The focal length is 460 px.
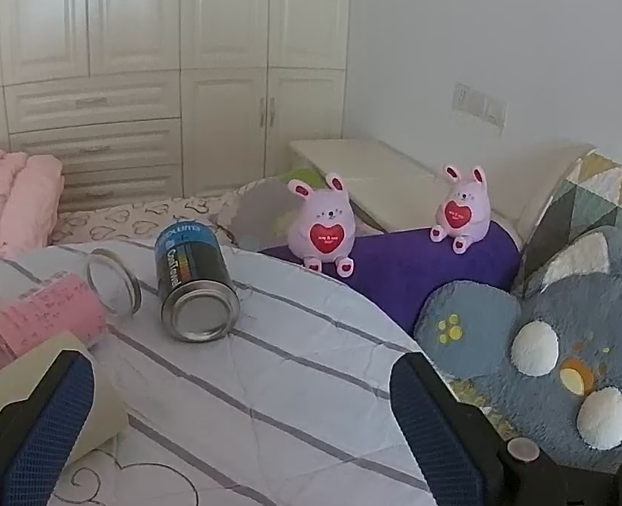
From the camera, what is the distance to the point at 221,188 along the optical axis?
83.87 inches

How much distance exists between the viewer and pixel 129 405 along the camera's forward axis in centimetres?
30.0

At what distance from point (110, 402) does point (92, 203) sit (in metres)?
1.90

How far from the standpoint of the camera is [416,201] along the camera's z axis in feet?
4.43

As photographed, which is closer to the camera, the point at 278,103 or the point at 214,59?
the point at 214,59

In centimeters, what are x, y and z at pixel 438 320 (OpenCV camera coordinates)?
(23.2, 12.0, 80.4)

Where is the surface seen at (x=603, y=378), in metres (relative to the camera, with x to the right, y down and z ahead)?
(0.446, 0.186, 0.570)

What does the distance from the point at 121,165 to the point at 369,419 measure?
1.87 metres

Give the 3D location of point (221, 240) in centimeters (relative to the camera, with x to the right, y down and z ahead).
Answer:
(-27.4, -3.9, 139.4)

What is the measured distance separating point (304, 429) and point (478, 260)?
664 mm

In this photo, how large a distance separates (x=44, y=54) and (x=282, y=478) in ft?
6.34

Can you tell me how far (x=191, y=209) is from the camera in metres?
1.58

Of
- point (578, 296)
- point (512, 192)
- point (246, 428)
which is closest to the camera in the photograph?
point (246, 428)

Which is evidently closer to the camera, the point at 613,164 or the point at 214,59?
the point at 613,164

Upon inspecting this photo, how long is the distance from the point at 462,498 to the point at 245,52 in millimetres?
2051

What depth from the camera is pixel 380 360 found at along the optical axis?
373mm

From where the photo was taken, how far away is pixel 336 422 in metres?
0.31

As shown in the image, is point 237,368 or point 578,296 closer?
point 237,368

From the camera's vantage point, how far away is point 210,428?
0.963 feet

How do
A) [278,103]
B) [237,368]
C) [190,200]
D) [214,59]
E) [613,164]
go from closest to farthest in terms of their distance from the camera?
[237,368], [613,164], [190,200], [214,59], [278,103]

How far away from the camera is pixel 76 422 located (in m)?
0.09

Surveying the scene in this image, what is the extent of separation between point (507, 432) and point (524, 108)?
85.2 centimetres

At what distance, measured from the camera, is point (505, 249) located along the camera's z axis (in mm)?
900
